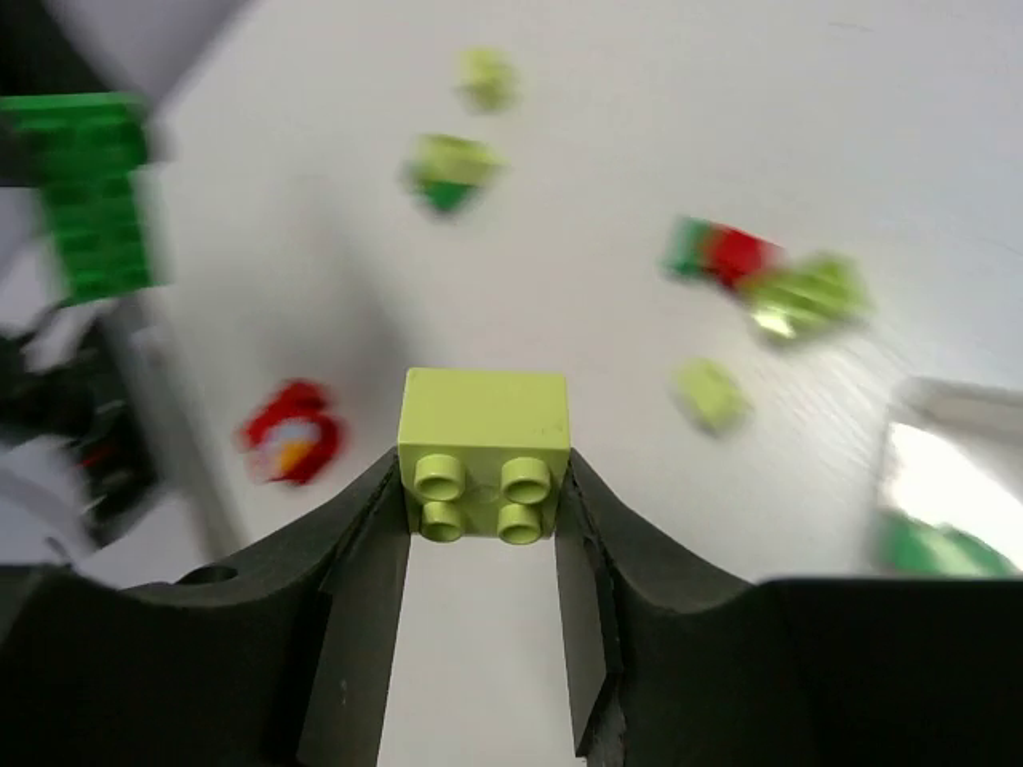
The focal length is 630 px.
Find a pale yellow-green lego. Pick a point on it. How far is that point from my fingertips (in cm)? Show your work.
Where the fingertips would meet: at (485, 462), depth ≈ 14.9 cm
Pale yellow-green lego: at (485, 443), depth ≈ 11.5 cm
Ahead = object depth − fingertip depth = 11.5 − 14.9 = -3.4 cm
Right of the fingertips ≈ 0.1 cm
Down from the fingertips ≈ -0.7 cm
Straight-line distance = √(ahead² + right² + down²) = √((-3.4)² + 0.1² + (-0.7)²) = 3.5 cm
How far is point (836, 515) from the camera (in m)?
0.304
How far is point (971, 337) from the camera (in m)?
0.294
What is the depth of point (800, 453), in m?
0.317
